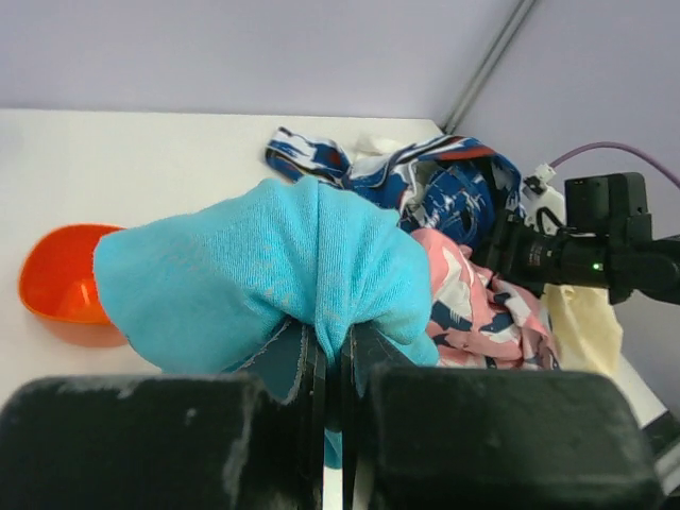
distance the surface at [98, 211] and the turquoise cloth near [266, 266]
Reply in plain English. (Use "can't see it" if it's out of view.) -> The real-world distance between the surface at [98, 211] and the turquoise cloth near [266, 266] is approximately 48.3 cm.
